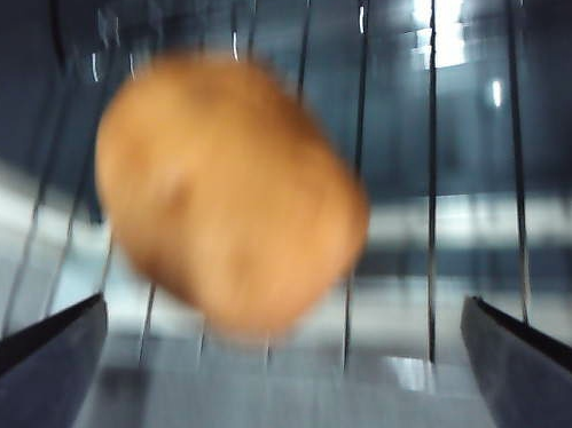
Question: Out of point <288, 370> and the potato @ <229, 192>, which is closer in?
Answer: the potato @ <229, 192>

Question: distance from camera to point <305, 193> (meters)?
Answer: 0.104 m

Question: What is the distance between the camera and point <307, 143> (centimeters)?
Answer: 10.8 cm

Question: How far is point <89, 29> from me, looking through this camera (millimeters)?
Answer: 243 mm

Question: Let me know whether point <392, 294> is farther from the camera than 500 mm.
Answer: no

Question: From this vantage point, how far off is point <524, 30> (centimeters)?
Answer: 20.6 cm

